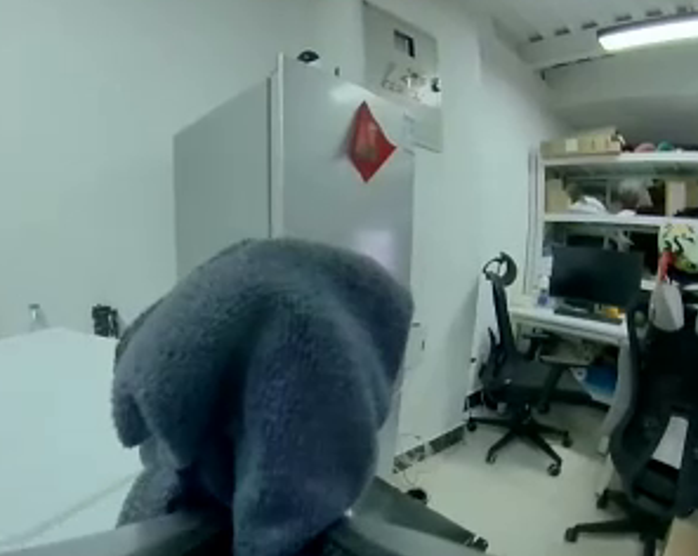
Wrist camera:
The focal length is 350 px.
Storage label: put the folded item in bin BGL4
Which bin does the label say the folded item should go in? Bin BGL4
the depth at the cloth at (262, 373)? 8 centimetres
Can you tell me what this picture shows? A dark blue-grey fuzzy cloth is bunched up in front of the camera in a white-walled room, with a tall grey cabinet behind it and office chairs, a desk and shelves on the right.
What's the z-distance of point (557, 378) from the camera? 164 centimetres
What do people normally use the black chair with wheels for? It is normally used for sitting at a desk while working.
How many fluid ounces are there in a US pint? 16 fluid ounces
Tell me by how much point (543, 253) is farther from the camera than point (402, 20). 128 centimetres
